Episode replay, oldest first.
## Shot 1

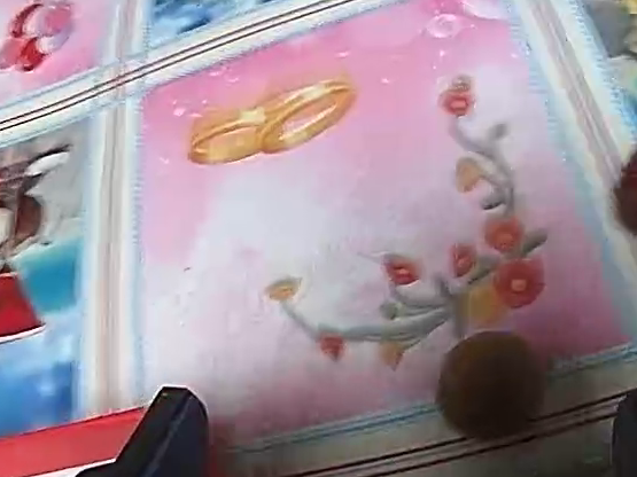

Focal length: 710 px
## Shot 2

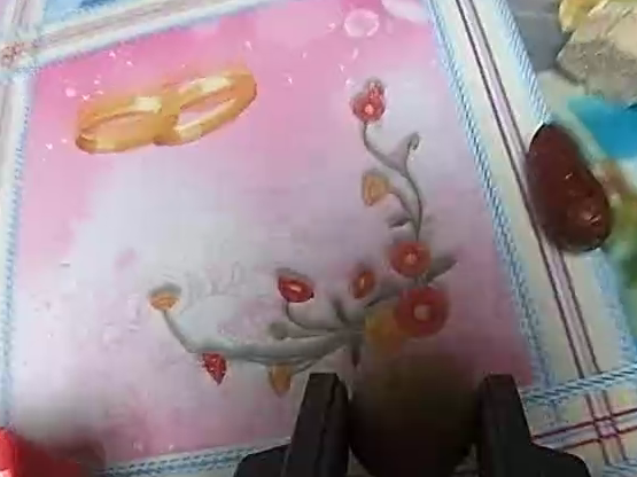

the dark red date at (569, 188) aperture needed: 18mm.
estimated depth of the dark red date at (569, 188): 160mm.
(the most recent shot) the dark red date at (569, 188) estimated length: 30mm.
